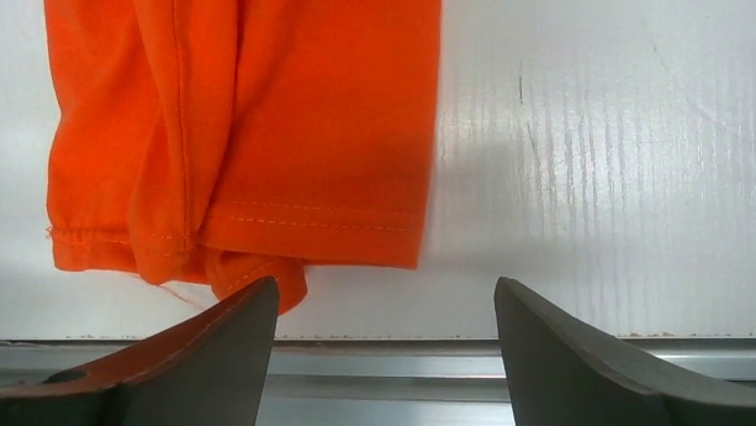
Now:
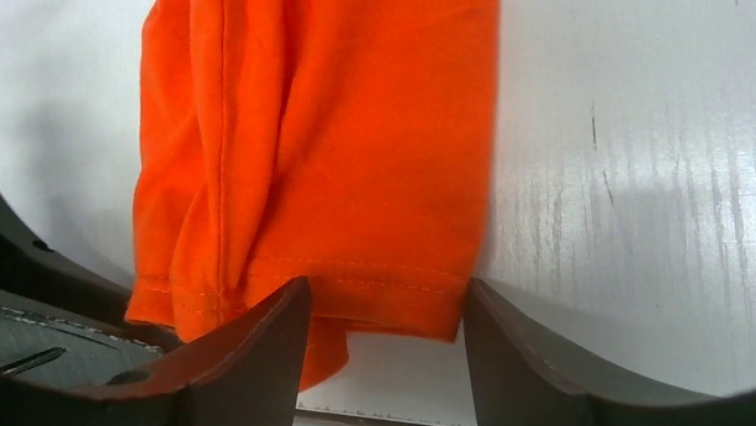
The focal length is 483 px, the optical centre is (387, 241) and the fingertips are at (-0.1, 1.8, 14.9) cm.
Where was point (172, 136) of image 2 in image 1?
[99, 71]
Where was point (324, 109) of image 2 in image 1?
[278, 55]
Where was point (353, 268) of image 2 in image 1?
[316, 212]
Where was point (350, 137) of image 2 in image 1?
[304, 84]
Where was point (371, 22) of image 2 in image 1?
out of view
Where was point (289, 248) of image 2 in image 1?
[251, 192]
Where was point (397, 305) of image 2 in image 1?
[362, 244]
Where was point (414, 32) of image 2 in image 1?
out of view
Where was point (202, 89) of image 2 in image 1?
[151, 29]
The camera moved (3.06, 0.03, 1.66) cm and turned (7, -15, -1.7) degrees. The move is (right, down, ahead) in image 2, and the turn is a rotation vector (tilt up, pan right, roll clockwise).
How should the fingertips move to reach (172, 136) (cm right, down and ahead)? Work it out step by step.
In image 1: (99, 71)
Lens distortion: small
Without the rotation = (99, 71) rotated by (-7, 15, 1.7) degrees = (260, 144)
Shift in x = 260 − 172 = 88 px
Pixels from centre = 260 − 387 = -127 px
Depth = (focal length × move right − pixels from centre × move ahead) / shift = (483 × 3.06 − (-127) × 1.66) / 88 = (1477.98 − (-210.82)) / 88 = 1688.8 / 88 = 19.2 cm
Right of the camera = (x − centre x) × depth / focal length = (172 − 387) × 19.2 / 483 = -8.5 cm
Down from the camera = (y − centre y) × depth / focal length = (136 − 241) × 19.2 / 483 = -4.2 cm
From the fingertips = (right, down, depth) − fingertips = (-8.5, -4.2, 19.2) − (-0.1, 1.8, 14.9) = (-8.4, -6.0, 4.3) cm
Would the fingertips close on that exact spot? no
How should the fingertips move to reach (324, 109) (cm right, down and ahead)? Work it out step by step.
In image 1: (278, 55)
Lens distortion: small
Without the rotation = (278, 55) rotated by (-7, 15, 1.7) degrees = (412, 122)
Shift in x = 412 − 324 = 88 px
Pixels from centre = 412 − 387 = 25 px
Depth = (focal length × move right − pixels from centre × move ahead) / shift = (483 × 3.06 − 25 × 1.66) / 88 = (1477.98 − 41.5) / 88 = 1436.48 / 88 = 16.3 cm
Right of the camera = (x − centre x) × depth / focal length = (324 − 387) × 16.3 / 483 = -2.1 cm
Down from the camera = (y − centre y) × depth / focal length = (109 − 241) × 16.3 / 483 = -4.5 cm
From the fingertips = (right, down, depth) − fingertips = (-2.1, -4.5, 16.3) − (-0.1, 1.8, 14.9) = (-2.0, -6.3, 1.4) cm
Would the fingertips close on that exact spot? no
